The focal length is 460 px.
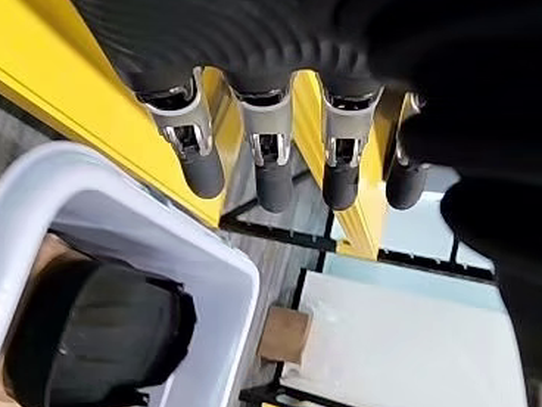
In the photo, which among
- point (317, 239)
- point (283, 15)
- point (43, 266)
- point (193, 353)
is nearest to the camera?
point (283, 15)

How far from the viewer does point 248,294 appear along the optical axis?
57.1 centimetres

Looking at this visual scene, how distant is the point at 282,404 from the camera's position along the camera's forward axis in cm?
153.7

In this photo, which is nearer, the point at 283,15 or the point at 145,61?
the point at 283,15

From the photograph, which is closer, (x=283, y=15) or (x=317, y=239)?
(x=283, y=15)

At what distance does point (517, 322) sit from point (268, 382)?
176.4 cm

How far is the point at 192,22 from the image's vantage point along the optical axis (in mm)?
84

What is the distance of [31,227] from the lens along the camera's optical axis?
0.810ft

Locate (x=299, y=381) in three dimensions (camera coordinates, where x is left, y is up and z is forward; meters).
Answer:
(-0.109, -0.685, 1.691)

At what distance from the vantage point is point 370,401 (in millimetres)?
1615

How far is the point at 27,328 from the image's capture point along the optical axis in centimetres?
31.7

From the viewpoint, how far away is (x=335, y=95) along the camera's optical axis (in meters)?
0.134

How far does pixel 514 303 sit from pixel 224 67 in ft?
0.219

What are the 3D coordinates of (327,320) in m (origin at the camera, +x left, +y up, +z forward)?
(-0.222, -0.459, 1.748)

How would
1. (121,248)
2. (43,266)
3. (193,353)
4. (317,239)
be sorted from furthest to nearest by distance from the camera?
(317,239), (193,353), (121,248), (43,266)

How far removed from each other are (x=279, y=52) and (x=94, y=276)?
0.988ft

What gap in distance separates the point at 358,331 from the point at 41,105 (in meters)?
1.442

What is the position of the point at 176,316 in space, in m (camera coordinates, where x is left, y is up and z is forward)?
(0.104, -0.123, 0.494)

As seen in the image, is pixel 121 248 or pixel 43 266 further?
pixel 121 248

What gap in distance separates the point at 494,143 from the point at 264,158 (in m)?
0.117

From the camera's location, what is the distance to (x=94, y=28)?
0.092 meters

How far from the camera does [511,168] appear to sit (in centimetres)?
5.5

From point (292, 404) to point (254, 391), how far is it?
151mm
